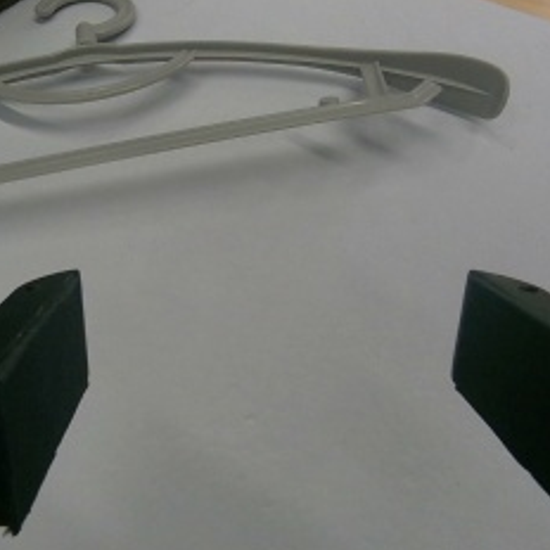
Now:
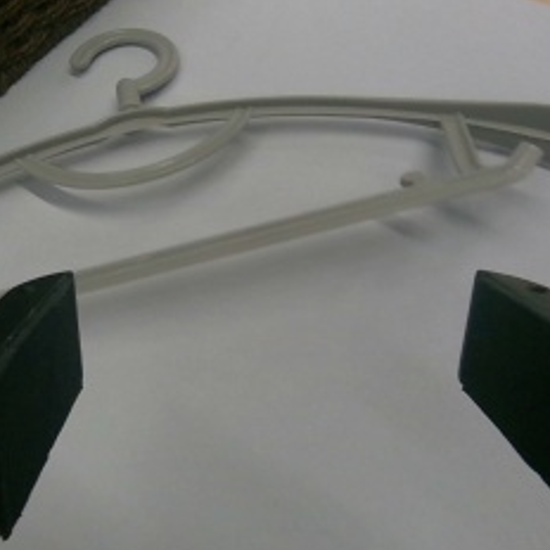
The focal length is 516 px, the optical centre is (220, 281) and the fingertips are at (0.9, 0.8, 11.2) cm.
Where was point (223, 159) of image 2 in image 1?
[167, 92]
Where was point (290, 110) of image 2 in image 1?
[229, 53]
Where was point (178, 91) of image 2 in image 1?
[132, 38]
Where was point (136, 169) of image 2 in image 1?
[87, 89]
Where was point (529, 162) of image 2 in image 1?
[428, 93]
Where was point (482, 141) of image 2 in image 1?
[395, 87]
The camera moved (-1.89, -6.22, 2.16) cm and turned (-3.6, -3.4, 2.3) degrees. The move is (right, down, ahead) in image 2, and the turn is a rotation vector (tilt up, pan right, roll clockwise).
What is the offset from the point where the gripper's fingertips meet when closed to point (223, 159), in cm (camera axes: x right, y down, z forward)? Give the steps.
Same point in image 1: (167, 92)
Lens distortion: small
With the camera's turn undone = (167, 92) rotated by (3.6, 3.4, -2.3) degrees = (188, 57)
Shift in y = 57 - 159 = -102 px
Pixels from centre = 57 - 281 = -224 px
Depth = (focal length × move down - pixels from centre × move ahead) / shift = (516 × (-6.22) - (-224) × 2.16) / (-102) = (-3209.52 - (-483.84)) / (-102) = -2725.68 / (-102) = 26.7 cm
Right of the camera = (x - centre x) × depth / focal length = (223 - 220) × 26.7 / 516 = 0.2 cm
Down from the camera = (y - centre y) × depth / focal length = (159 - 281) × 26.7 / 516 = -6.3 cm
From the fingertips = (right, down, depth) - fingertips = (0.2, -6.3, 26.7) - (0.9, 0.8, 11.2) = (-0.7, -7.1, 15.5) cm
If I closed now, would that point be between the fingertips? no
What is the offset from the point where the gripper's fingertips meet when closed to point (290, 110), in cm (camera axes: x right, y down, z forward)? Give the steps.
Same point in image 1: (229, 53)
Lens distortion: small
With the camera's turn undone = (229, 53) rotated by (3.6, 3.4, -2.3) degrees = (250, 12)
Shift in y = 12 - 110 = -98 px
Pixels from centre = 12 - 281 = -269 px
Depth = (focal length × move down - pixels from centre × move ahead) / shift = (516 × (-6.22) - (-269) × 2.16) / (-98) = (-3209.52 - (-581.04)) / (-98) = -2628.48 / (-98) = 26.8 cm
Right of the camera = (x - centre x) × depth / focal length = (290 - 220) × 26.8 / 516 = 3.6 cm
Down from the camera = (y - centre y) × depth / focal length = (110 - 281) × 26.8 / 516 = -8.9 cm
From the fingertips = (right, down, depth) - fingertips = (3.6, -8.9, 26.8) - (0.9, 0.8, 11.2) = (2.7, -9.7, 15.6) cm
If I closed now, would that point be between the fingertips? no
